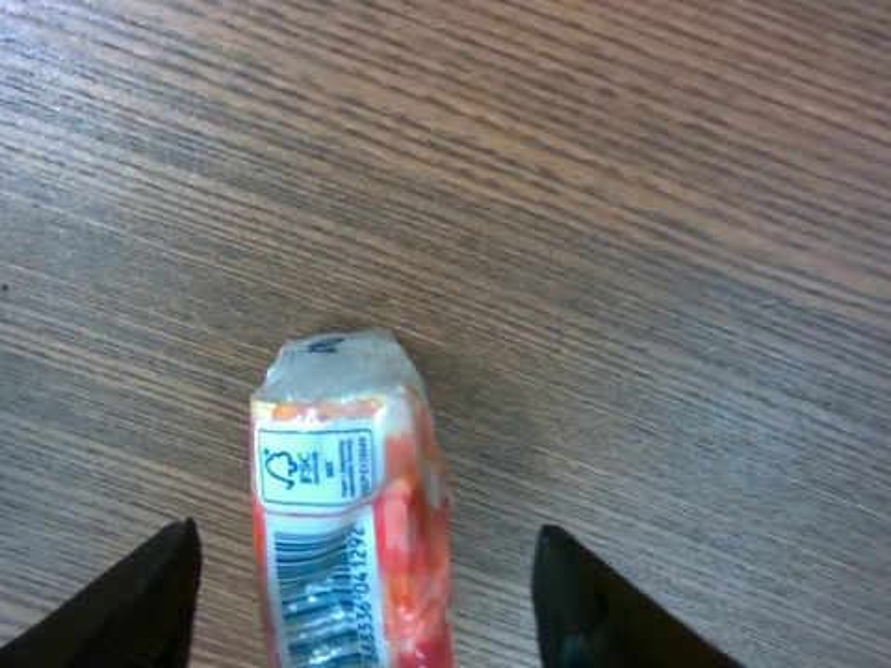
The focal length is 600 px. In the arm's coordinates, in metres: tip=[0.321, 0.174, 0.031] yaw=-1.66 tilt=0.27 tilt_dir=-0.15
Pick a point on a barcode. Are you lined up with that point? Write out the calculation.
Barcode: at (312, 598)
Spot straight below the gripper: (363, 553)
Gap right in the picture ≈ -0.008 m
Gap up in the picture ≈ -0.001 m
Picture right, in the arm's axes = (cos(yaw), sin(yaw)) = (cos(-1.66), sin(-1.66)) = (-0.089, -0.996)
Picture up, in the arm's axes = (-sin(yaw), cos(yaw)) = (0.996, -0.089)
Move = gap right × picture right + gap up × picture up = -0.008 × (-0.089, -0.996) + (-0.001) × (0.996, -0.089) = (0.000, 0.008) m
Goal = tip + move = (0.321, 0.174) + (0.000, 0.008) = (0.321, 0.182) m
Distance to move = √(0.000² + 0.008²) = 0.008 m
Lined up (within 0.02 m)? 0.008 < 0.02, so yes
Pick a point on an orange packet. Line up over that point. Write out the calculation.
Orange packet: at (342, 462)
Spot straight below the gripper: (363, 553)
Gap right in the picture ≈ -0.004 m
Gap up in the picture ≈ 0.019 m
Picture right, in the arm's axes = (cos(yaw), sin(yaw)) = (cos(-1.66), sin(-1.66)) = (-0.089, -0.996)
Picture up, in the arm's axes = (-sin(yaw), cos(yaw)) = (0.996, -0.089)
Move = gap right × picture right + gap up × picture up = -0.004 × (-0.089, -0.996) + 0.019 × (0.996, -0.089) = (0.019, 0.002) m
Goal = tip + move = (0.321, 0.174) + (0.019, 0.002) = (0.340, 0.176) m
Distance to move = √(0.019² + 0.002²) = 0.019 m
Lined up to begin with (within 0.02 m)? 0.019 < 0.02, so yes
